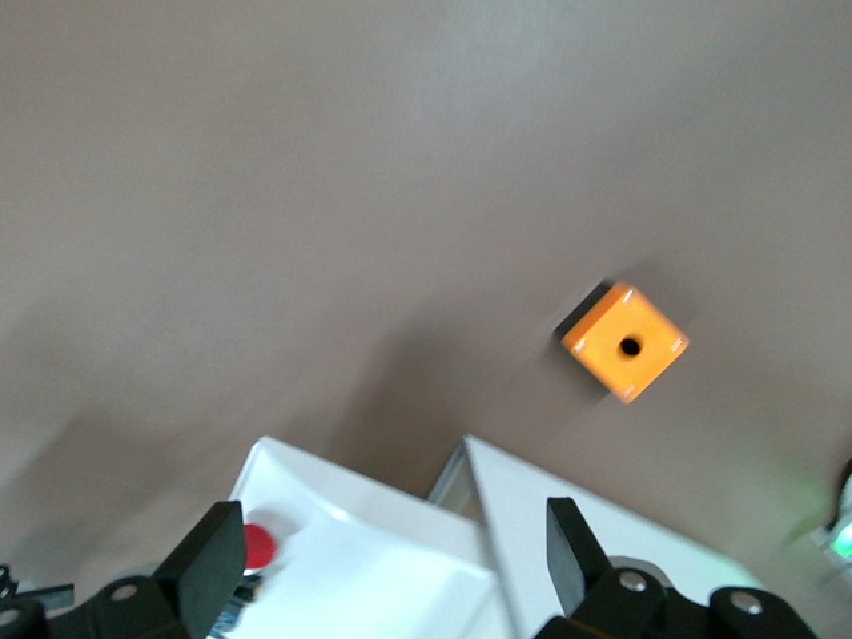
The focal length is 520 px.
[request] alignment move for the red cap at pixel (257, 545)?
Options: right: 0.108 metres, up: 0.119 metres | left: 0.108 metres, down: 0.119 metres | left: 0.108 metres, up: 0.119 metres | right: 0.108 metres, down: 0.119 metres
[reply] left: 0.108 metres, down: 0.119 metres
[request] What is the depth gap between the gripper fingertips and the red cap at pixel (257, 545), along the approach direction only?
Options: 0.088 metres | 0.184 metres
[reply] 0.184 metres
